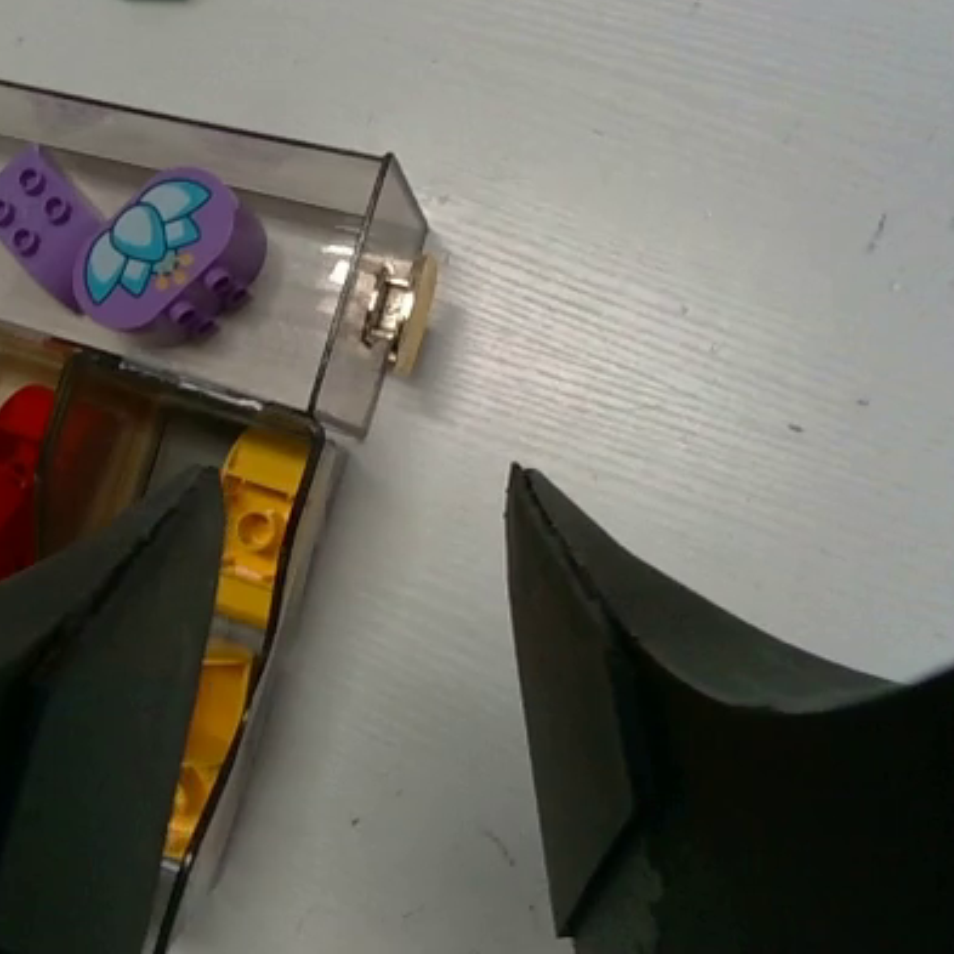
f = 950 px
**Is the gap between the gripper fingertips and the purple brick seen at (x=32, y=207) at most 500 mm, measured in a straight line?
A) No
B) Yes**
B)

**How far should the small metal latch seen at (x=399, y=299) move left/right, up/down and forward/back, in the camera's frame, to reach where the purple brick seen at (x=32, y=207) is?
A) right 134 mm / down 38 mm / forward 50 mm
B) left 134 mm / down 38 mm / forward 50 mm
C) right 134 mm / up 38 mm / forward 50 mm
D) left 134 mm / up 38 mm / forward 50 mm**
D)

